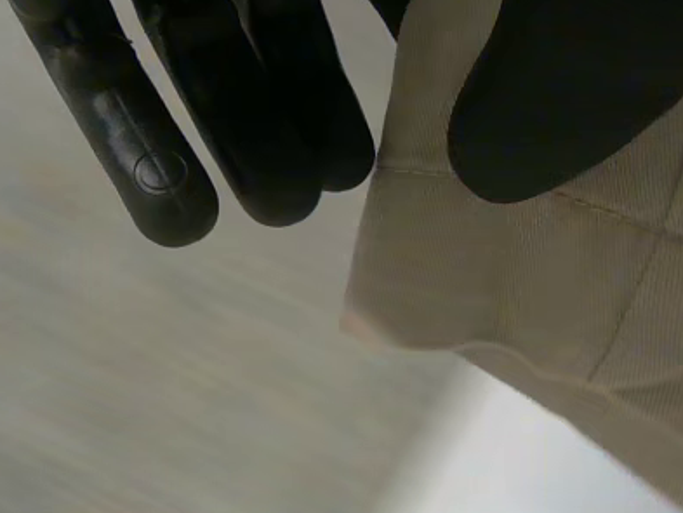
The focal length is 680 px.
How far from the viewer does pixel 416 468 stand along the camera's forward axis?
628 mm

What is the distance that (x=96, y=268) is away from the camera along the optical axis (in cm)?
56.4

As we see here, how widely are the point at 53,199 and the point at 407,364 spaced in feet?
1.09

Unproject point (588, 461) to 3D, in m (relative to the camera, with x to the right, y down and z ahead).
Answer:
(0.164, 0.136, 0.454)

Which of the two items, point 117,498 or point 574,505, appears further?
point 117,498

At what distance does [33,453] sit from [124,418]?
7.6 centimetres

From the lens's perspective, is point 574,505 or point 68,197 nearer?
point 574,505

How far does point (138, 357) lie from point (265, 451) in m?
0.14

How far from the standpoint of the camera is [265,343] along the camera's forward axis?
596 millimetres

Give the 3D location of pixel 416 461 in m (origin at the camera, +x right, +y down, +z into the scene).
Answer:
(0.068, 0.187, 0.629)

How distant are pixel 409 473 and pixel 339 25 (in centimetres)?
40.6

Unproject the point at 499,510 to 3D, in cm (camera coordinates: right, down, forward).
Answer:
(11.6, 18.6, 50.3)

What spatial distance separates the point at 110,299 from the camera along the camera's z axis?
56.9 cm

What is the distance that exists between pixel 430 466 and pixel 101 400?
0.955ft

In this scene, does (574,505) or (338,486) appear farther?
(338,486)

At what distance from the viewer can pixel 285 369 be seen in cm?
60.1

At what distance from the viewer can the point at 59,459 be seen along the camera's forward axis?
1.885 feet

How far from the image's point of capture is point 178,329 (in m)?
0.58

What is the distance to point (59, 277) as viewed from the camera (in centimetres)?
56.0

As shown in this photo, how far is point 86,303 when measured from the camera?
56.6 cm

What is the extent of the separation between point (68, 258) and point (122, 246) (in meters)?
0.04
